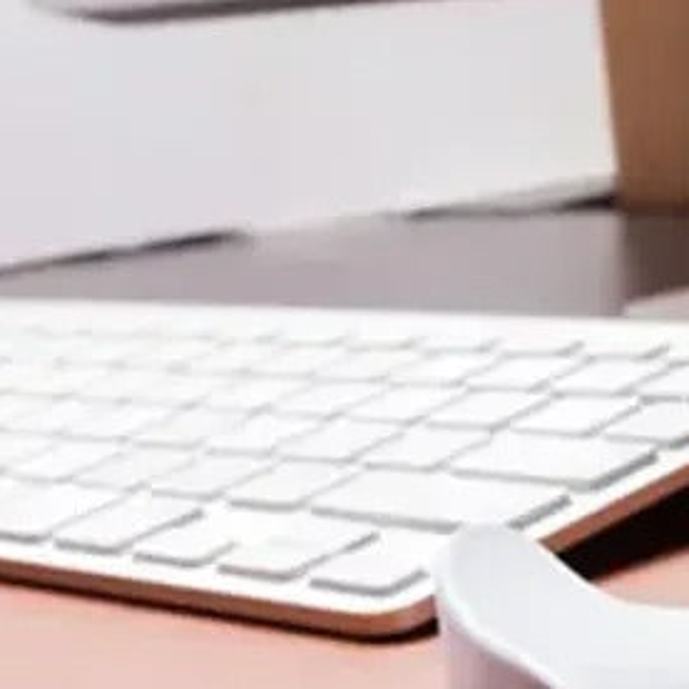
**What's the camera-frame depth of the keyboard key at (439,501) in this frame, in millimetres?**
537 mm

